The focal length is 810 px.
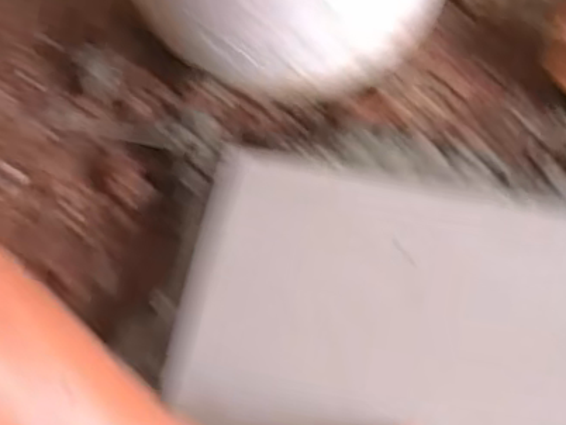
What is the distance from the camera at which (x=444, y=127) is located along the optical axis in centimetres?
50.8

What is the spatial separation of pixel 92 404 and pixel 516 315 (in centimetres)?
23.6

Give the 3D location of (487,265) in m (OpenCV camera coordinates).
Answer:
(0.113, 0.029, 0.440)

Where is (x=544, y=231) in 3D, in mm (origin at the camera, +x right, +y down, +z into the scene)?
(146, 11, 442)

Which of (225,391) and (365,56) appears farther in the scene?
(365,56)

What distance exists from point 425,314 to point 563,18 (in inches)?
9.08

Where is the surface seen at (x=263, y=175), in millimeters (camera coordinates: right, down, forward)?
(-11, -22, 480)

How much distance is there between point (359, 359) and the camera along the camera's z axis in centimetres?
43.4

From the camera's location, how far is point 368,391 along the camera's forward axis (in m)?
0.426

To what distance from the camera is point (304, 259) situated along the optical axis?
45.9cm

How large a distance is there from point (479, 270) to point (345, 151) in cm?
11.0

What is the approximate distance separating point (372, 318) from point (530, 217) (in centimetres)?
10.7

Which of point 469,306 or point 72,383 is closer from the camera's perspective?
point 72,383

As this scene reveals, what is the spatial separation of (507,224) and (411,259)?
0.058 meters

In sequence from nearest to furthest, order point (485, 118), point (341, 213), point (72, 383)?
1. point (72, 383)
2. point (341, 213)
3. point (485, 118)

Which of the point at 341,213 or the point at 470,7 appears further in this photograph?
the point at 470,7

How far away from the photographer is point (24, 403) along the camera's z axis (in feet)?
0.886

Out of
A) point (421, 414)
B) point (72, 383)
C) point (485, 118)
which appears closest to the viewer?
point (72, 383)

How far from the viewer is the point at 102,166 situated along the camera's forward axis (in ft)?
1.719

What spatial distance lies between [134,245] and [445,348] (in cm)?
20.1

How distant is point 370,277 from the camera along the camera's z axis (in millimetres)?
451

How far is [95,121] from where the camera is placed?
541 mm

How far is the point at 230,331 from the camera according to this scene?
0.445 m
